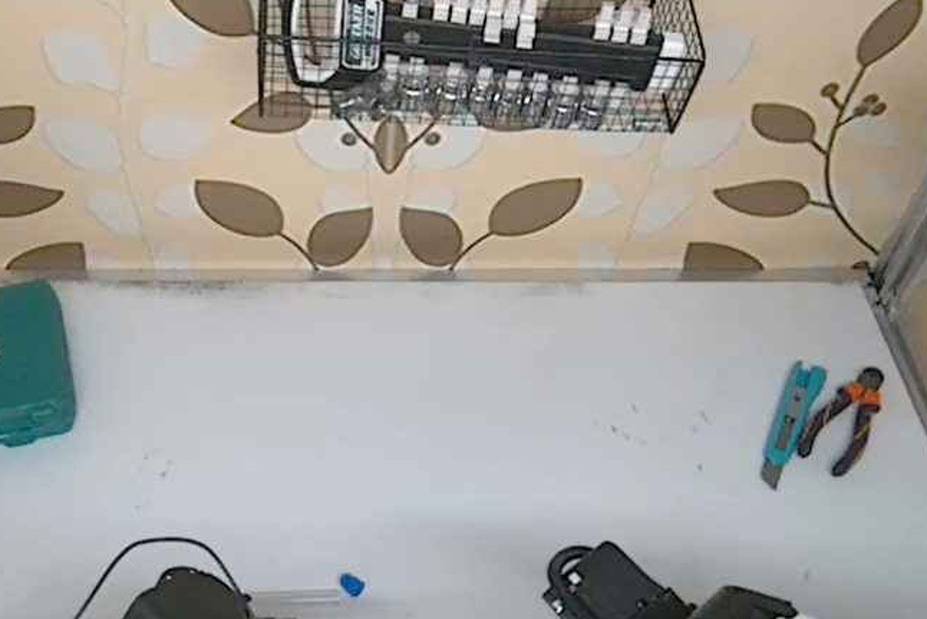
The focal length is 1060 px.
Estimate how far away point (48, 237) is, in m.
1.235
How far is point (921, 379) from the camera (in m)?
1.194
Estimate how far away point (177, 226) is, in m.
1.216
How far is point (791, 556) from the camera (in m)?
0.999
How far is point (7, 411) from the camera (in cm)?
104.6
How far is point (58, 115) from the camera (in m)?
1.089
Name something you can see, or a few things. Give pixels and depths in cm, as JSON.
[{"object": "black socket holder set", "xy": [340, 28], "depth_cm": 86.3}, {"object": "orange black pliers", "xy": [863, 398], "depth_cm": 110.5}]
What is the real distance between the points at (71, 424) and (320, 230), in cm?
36.2
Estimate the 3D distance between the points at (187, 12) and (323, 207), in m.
0.274
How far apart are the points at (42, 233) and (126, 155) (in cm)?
16.2
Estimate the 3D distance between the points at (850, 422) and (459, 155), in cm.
49.1
